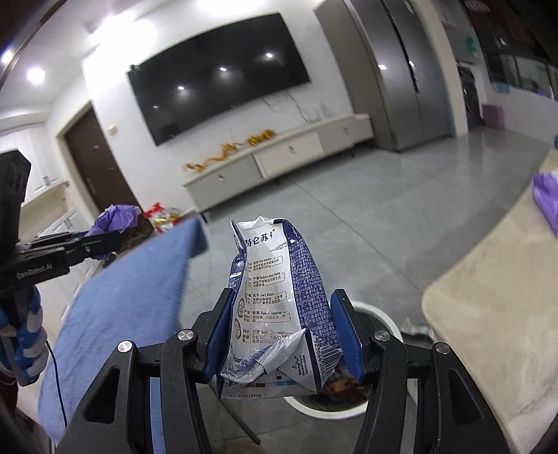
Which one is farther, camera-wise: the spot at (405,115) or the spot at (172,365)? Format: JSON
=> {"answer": "spot at (405,115)"}
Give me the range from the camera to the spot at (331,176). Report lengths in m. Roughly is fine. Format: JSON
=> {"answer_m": 1.7}
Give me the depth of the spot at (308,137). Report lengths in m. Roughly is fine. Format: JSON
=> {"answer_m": 1.7}
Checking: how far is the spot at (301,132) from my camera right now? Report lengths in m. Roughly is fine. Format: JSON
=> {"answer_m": 1.7}
